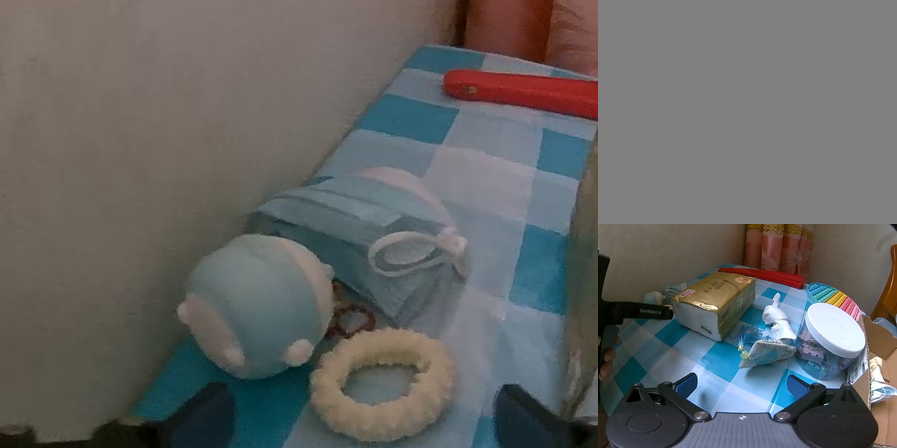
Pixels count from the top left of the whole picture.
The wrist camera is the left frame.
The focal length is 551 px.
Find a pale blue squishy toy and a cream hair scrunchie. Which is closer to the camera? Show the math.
Pale blue squishy toy: at (255, 317), depth ≈ 16.5 cm
Cream hair scrunchie: at (381, 384), depth ≈ 19.0 cm
Compare the depths: 16.5 < 19.0
Answer: pale blue squishy toy
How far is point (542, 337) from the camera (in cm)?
21.0
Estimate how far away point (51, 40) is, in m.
0.107
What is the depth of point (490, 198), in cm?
28.2
